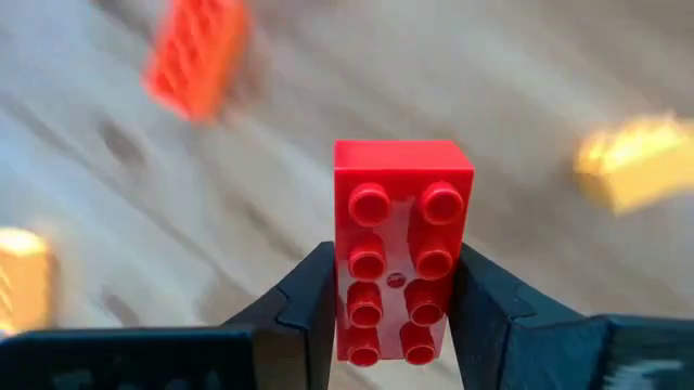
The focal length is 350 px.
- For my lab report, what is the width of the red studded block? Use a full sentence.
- Measured across, the red studded block comes to 1.2 inches.
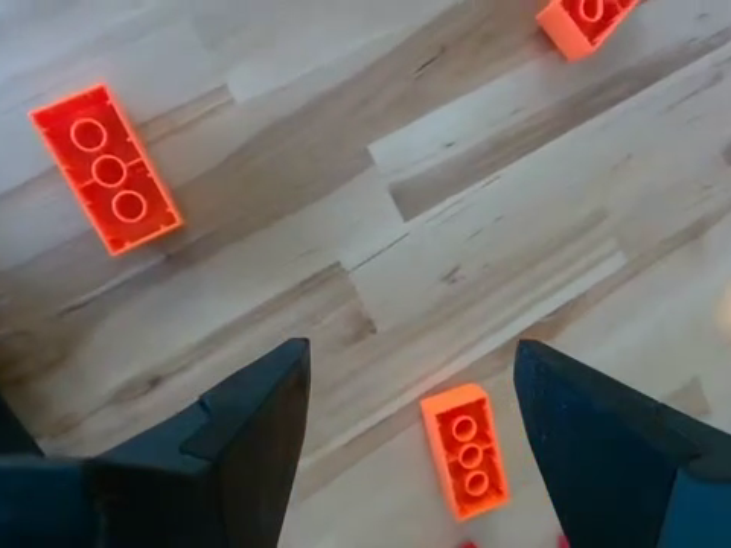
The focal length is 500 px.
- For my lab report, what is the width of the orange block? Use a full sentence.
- Measured across, the orange block comes to 1.5 inches.
